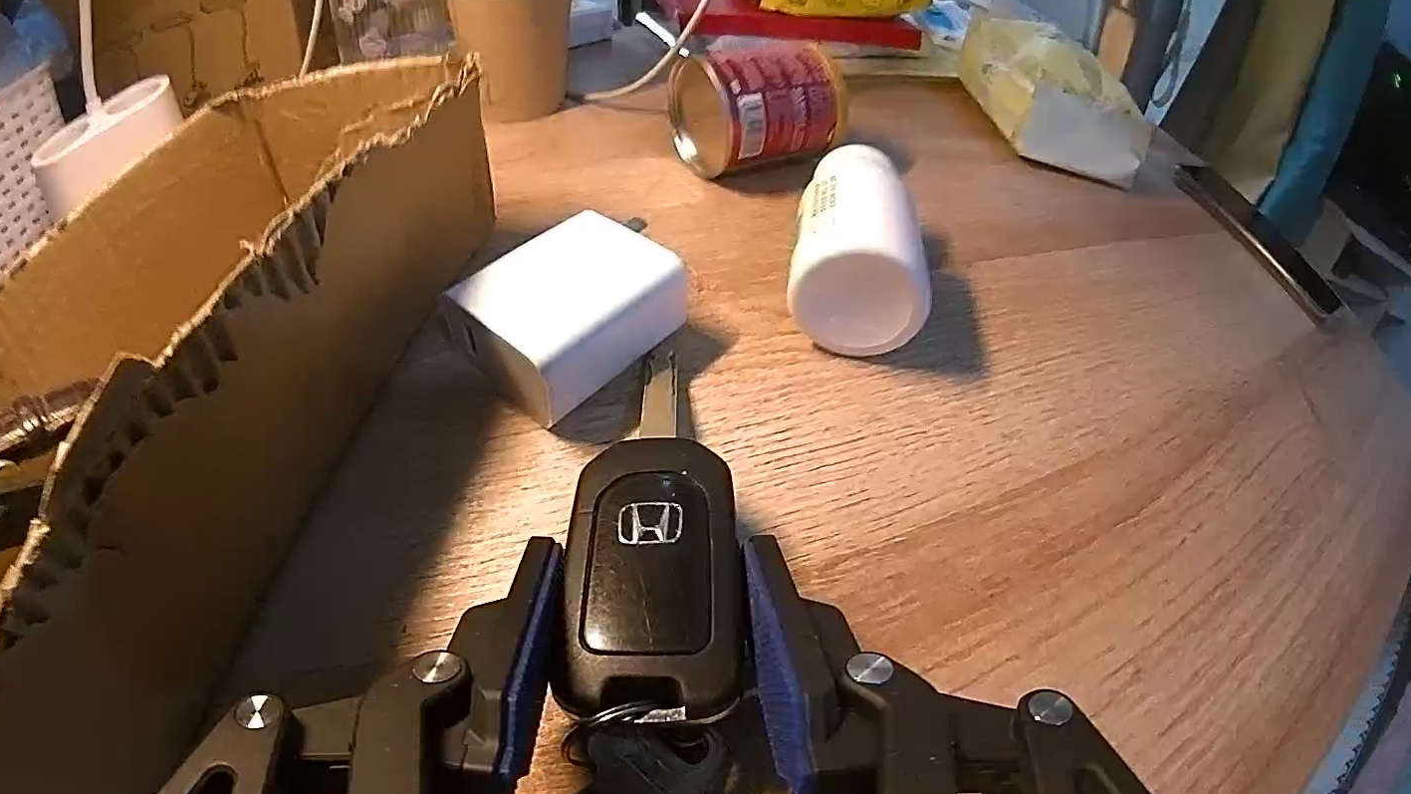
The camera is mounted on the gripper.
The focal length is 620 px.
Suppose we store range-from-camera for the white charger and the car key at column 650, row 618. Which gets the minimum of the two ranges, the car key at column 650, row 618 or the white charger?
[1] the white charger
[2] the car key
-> [2] the car key
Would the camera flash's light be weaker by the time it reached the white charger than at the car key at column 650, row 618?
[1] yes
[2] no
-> [1] yes
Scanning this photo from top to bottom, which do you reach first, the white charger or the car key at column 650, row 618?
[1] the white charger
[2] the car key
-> [1] the white charger
